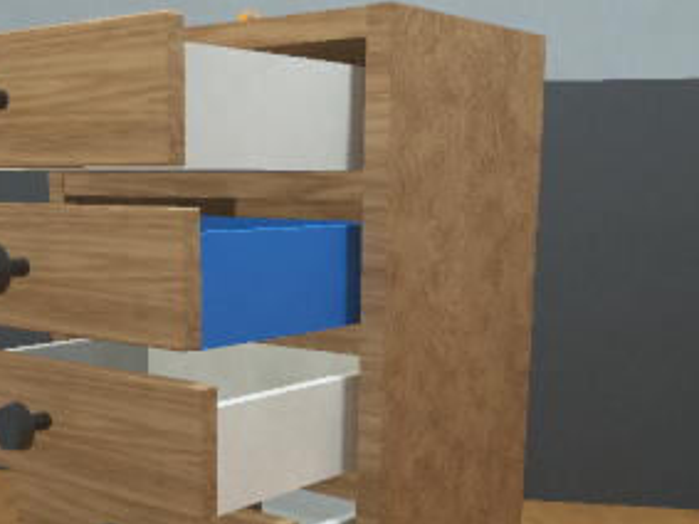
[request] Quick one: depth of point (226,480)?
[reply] Approx. 53.8 cm
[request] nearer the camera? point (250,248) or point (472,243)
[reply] Point (250,248)
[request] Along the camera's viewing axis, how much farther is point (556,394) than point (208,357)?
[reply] Approx. 45.3 cm
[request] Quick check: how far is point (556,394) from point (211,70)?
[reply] Approx. 79.5 cm
